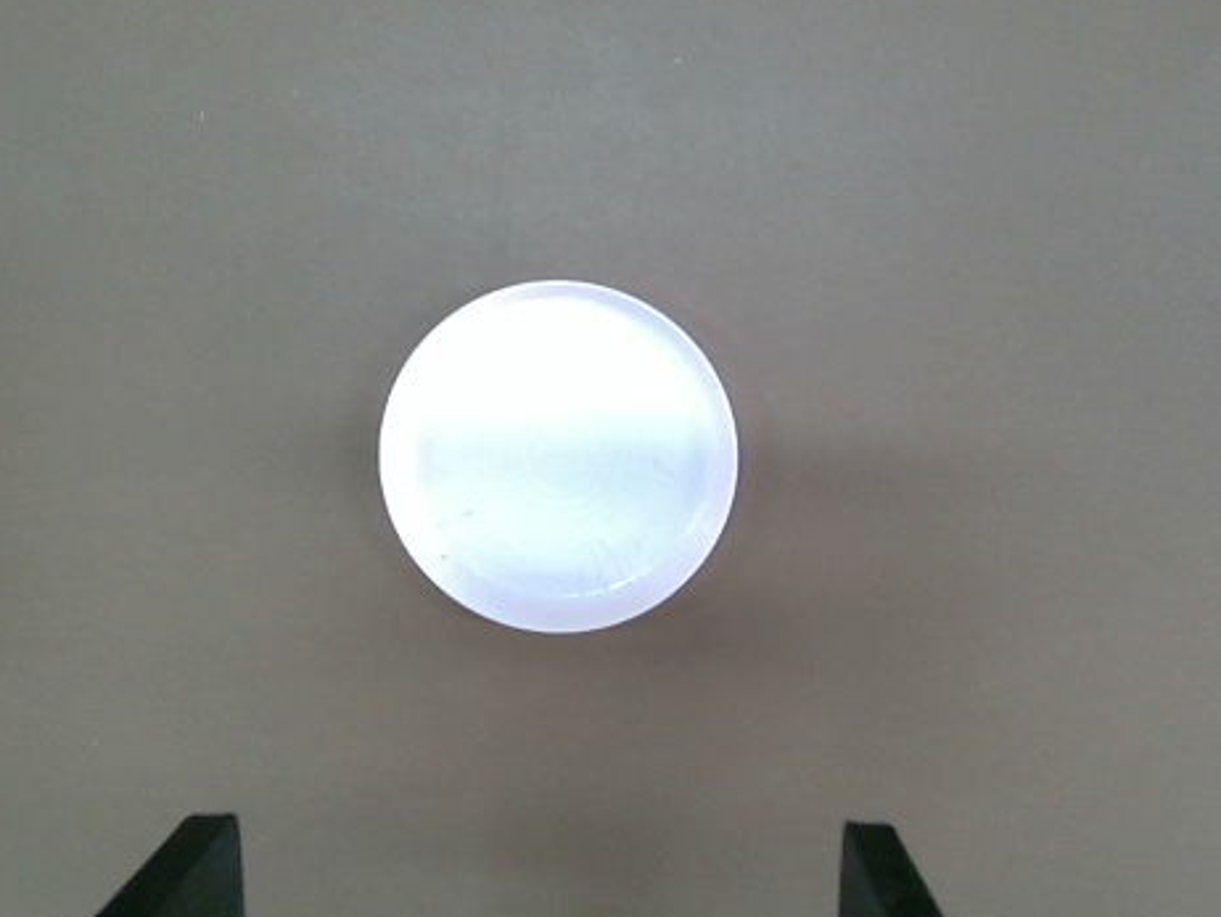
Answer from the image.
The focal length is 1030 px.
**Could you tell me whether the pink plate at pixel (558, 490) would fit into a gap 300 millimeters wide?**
yes

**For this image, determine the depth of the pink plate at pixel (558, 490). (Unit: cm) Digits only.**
54.8

